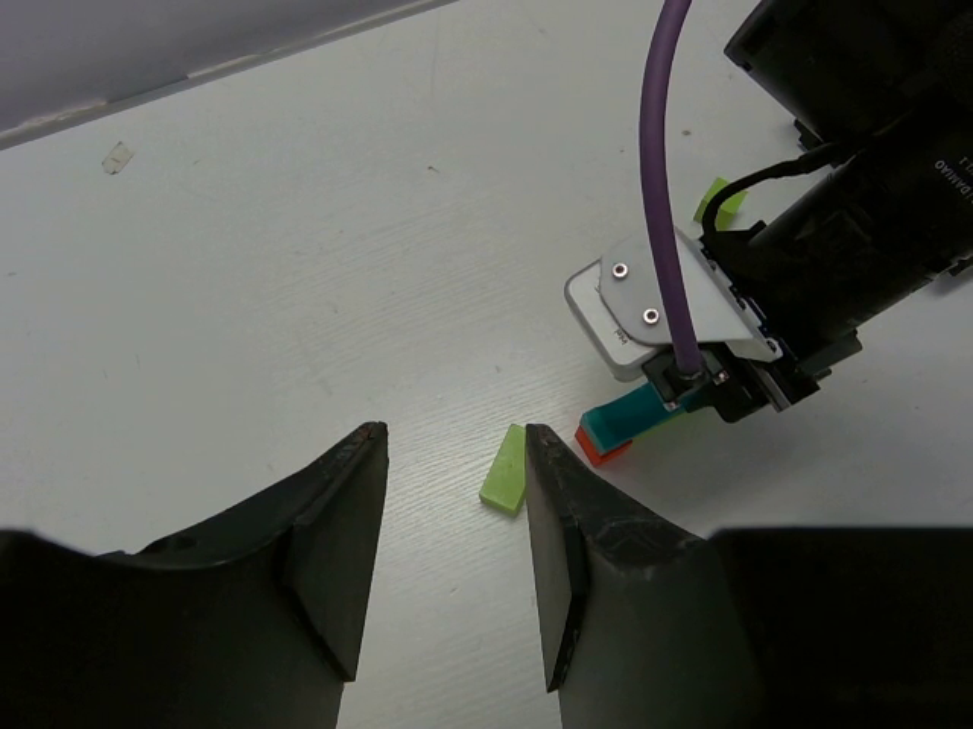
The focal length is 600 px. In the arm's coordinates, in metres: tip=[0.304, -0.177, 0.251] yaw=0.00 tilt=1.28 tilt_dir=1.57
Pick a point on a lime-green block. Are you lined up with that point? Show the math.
Lime-green block: at (505, 486)
Spot straight below the gripper: (471, 546)
Offset right in the picture ≈ 0.021 m
Offset up in the picture ≈ 0.033 m
Picture right, in the arm's axes = (cos(yaw), sin(yaw)) = (cos(0.00), sin(0.00)) = (1.000, 0.000)
Picture up, in the arm's axes = (-sin(yaw), cos(yaw)) = (0.000, 1.000)
Move = offset right × picture right + offset up × picture up = 0.021 × (1.000, 0.000) + 0.033 × (0.000, 1.000) = (0.021, 0.033) m
New position = tip + move = (0.304, -0.177) + (0.021, 0.033) = (0.325, -0.144) m
Length of the move = √(0.021² + 0.033²) = 0.039 m
Lined up (within 0.02 m)? 0.039 ≥ 0.02, so no
